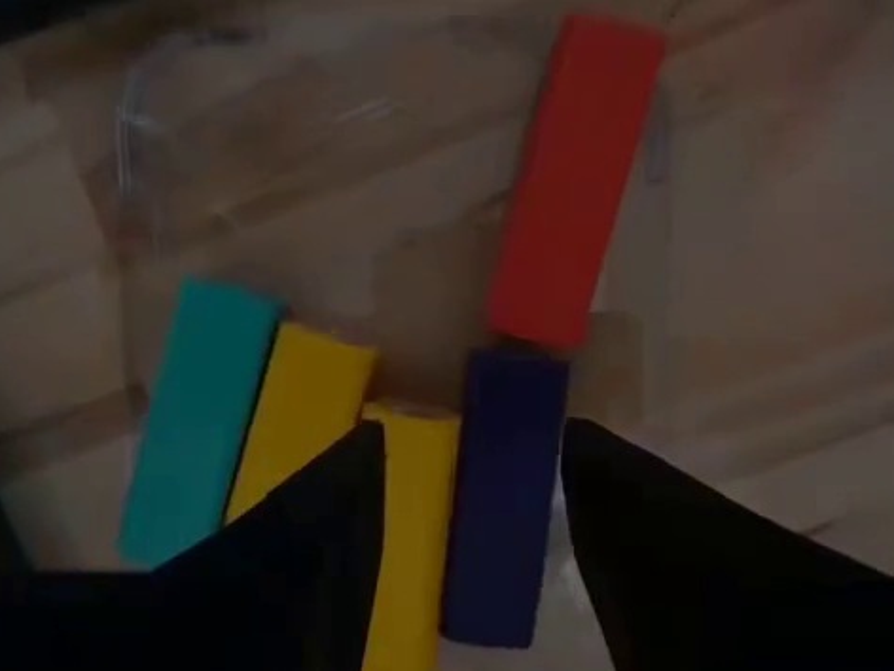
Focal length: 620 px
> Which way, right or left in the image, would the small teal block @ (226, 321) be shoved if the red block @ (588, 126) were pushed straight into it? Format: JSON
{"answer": "left"}
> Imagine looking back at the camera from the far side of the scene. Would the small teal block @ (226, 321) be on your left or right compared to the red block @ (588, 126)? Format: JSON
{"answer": "right"}
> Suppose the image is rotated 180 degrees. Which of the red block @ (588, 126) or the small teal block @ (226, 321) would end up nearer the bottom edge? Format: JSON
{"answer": "the red block"}
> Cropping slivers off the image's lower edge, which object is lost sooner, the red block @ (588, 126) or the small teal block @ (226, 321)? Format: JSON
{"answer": "the small teal block"}
